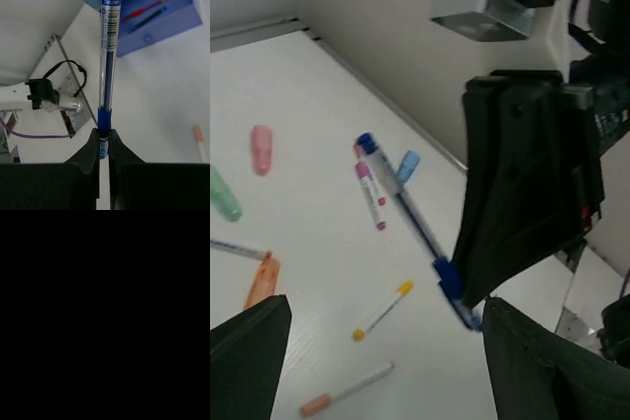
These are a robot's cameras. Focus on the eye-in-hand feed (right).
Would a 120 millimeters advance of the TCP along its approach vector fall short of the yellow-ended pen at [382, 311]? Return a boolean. True
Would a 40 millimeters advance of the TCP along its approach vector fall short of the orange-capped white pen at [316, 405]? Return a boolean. True
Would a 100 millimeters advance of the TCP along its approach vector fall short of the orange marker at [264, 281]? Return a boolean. True
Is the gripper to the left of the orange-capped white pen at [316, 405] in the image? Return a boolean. False
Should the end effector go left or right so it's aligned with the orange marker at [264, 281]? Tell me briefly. Left, that's it.
